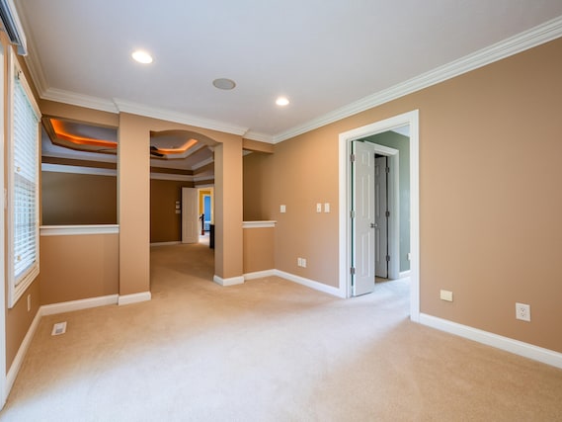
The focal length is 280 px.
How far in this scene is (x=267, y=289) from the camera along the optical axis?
3993 mm

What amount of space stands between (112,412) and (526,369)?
274 cm

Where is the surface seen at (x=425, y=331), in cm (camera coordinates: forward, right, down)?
(264, 135, 113)

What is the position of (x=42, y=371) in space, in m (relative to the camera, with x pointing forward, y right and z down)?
(1.88, -1.69, 1.13)

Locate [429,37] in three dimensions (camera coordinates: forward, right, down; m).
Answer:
(2.15, 1.13, -1.33)

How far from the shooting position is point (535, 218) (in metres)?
2.16

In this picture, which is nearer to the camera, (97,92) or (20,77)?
(20,77)

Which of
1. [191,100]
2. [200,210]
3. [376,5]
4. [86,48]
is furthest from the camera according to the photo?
[200,210]

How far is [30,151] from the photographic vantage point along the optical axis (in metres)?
2.53

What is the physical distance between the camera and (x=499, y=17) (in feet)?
6.42

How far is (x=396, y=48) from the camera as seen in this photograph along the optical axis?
229 centimetres

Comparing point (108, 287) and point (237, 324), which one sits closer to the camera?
point (237, 324)

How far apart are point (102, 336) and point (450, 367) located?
287 cm

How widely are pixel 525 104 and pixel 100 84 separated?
12.6 ft

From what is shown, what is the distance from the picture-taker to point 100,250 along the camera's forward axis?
3206mm

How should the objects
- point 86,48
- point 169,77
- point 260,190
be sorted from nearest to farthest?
point 86,48
point 169,77
point 260,190

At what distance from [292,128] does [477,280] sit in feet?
10.1

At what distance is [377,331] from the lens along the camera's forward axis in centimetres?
264

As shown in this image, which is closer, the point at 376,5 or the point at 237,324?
the point at 376,5

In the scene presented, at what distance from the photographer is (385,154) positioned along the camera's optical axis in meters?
4.56

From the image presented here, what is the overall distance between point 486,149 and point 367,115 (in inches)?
52.0

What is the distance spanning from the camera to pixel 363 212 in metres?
3.83

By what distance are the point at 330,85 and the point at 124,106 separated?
7.91 ft
